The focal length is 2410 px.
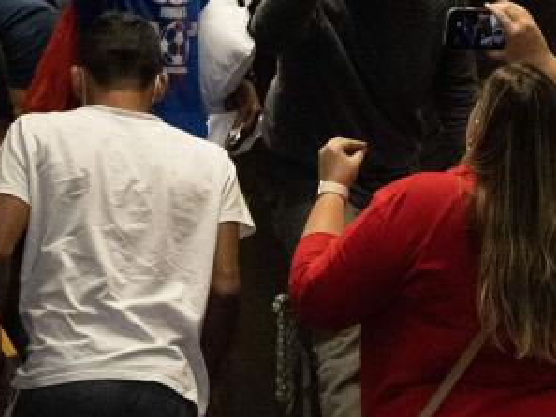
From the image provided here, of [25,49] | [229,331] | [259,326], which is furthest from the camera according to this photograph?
[259,326]

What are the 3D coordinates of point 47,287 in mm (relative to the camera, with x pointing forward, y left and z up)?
(4622, 442, -151)

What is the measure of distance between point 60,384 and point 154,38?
0.82m

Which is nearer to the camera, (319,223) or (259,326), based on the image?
(319,223)

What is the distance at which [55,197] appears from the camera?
468cm

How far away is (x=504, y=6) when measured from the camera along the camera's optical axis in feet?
15.8

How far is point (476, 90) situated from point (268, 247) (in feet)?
19.5

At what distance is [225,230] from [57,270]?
391 millimetres

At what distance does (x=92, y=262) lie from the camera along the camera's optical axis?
15.2ft

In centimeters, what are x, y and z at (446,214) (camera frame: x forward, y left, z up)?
(426, -30, -1)

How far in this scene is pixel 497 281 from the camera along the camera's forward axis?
4.16 metres

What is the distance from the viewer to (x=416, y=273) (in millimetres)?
4235

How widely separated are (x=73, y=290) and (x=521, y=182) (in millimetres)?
917

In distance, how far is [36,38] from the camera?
20.8 ft

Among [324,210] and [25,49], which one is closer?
[324,210]

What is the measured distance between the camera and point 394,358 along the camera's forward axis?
428cm

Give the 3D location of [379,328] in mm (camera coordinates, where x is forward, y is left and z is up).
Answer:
(4327, -181, -214)

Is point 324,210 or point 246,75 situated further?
point 246,75

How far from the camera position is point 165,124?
4.97 metres

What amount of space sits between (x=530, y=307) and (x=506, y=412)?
0.65 ft

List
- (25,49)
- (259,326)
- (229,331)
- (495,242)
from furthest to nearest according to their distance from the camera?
(259,326) → (25,49) → (229,331) → (495,242)

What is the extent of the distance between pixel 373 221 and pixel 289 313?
1517mm

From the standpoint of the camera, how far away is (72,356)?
454 cm
